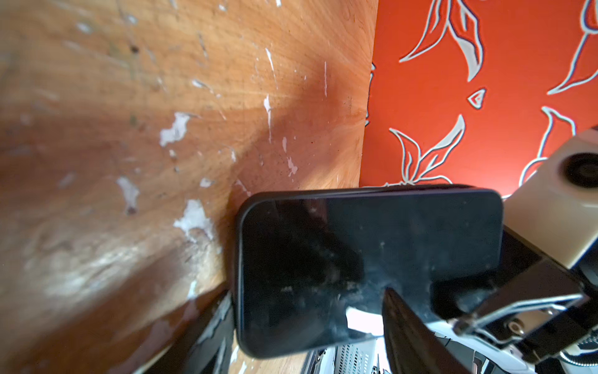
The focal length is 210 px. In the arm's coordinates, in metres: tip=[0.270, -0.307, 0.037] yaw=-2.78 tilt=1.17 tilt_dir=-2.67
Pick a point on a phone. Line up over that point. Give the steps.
Phone: at (356, 252)
Going straight down, the gripper lands at: (294, 298)
Offset right in the image: about 0.021 m
Offset up in the image: about 0.016 m
Image right, in the arm's axes = (cos(yaw), sin(yaw)) = (cos(-2.78), sin(-2.78)) = (-0.935, -0.354)
Image up, in the arm's axes = (-sin(yaw), cos(yaw)) = (0.354, -0.935)
Move = offset right * image right + offset up * image up = 0.021 * (-0.935, -0.354) + 0.016 * (0.354, -0.935) = (-0.014, -0.022) m
New position = tip + move = (0.270, -0.307) + (-0.014, -0.022) = (0.256, -0.329) m
Length of the move = sqrt((-0.014)^2 + (-0.022)^2) = 0.026 m
Lined up before the move (within 0.02 m)? 0.026 >= 0.02, so no
